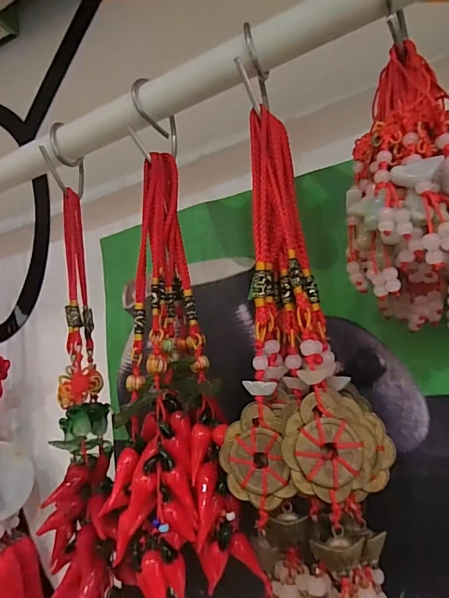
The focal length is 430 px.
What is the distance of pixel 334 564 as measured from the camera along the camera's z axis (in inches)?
5.92

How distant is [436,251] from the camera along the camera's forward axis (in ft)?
0.434

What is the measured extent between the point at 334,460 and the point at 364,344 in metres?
0.083

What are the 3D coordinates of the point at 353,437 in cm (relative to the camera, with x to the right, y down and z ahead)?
(4.7, 5.1, 15.9)

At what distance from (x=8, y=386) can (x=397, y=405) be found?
294mm

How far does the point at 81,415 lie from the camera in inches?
8.98

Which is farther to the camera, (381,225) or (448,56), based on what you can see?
(448,56)

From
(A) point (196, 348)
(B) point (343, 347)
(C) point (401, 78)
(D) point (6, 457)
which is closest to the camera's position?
(C) point (401, 78)

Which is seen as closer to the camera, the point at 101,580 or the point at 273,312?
the point at 273,312

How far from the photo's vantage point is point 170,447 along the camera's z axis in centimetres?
18.9

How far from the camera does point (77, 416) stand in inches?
8.94

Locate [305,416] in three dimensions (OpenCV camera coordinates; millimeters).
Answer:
(30, 44, 162)

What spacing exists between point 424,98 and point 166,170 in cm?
12.3

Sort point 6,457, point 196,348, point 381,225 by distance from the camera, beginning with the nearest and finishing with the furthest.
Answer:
point 381,225 < point 196,348 < point 6,457

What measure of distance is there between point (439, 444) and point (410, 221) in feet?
0.408

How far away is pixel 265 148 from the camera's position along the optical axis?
19.3 cm

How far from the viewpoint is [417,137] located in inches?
5.73

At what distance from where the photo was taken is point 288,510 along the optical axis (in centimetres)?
17.1

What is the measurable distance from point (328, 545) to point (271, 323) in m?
0.085

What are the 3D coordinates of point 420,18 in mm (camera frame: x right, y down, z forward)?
(102, -147, 226)

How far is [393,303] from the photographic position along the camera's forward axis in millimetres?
187

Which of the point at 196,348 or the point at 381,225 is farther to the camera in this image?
the point at 196,348

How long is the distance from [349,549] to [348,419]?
4.4cm
